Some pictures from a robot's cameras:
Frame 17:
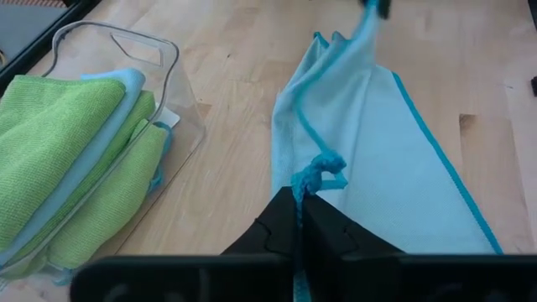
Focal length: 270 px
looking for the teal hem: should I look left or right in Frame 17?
Right
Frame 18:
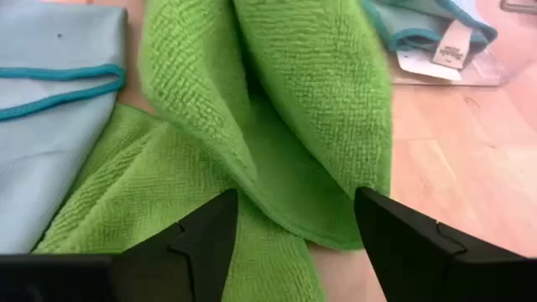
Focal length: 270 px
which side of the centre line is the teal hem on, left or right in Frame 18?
Left
